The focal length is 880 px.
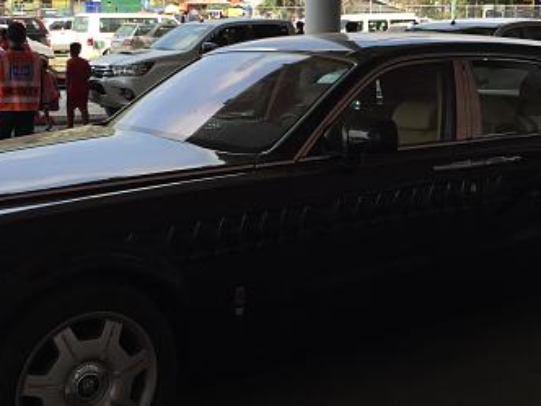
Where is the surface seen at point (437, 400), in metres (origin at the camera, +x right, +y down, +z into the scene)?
(0.77, 0.91, 4.07)

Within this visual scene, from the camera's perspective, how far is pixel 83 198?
10.4 ft

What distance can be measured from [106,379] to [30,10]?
168ft

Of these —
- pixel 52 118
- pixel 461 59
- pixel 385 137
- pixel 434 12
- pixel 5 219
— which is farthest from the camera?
pixel 434 12

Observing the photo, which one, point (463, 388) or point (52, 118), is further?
point (52, 118)

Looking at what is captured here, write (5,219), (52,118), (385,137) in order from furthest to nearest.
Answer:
(52,118), (385,137), (5,219)

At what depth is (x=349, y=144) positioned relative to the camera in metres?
3.77

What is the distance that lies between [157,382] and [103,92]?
11.9 m

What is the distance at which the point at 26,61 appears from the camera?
985 cm

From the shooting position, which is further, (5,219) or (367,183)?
(367,183)

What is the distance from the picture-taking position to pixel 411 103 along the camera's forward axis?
429cm

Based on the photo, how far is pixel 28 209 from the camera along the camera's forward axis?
3.05 meters

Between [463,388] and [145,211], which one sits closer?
[145,211]

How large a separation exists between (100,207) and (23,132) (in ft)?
24.3

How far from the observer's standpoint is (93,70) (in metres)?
15.9

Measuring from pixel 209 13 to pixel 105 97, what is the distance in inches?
1769

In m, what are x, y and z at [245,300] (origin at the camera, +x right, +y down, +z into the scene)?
(-0.10, 0.39, 3.52)

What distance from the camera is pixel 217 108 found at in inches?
168

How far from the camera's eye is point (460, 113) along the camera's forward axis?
174 inches

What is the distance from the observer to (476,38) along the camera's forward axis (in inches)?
186

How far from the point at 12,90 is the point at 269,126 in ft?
21.9

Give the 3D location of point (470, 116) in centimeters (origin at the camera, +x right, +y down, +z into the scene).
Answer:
(100, -44, 445)

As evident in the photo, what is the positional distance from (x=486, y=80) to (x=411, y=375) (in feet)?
5.13
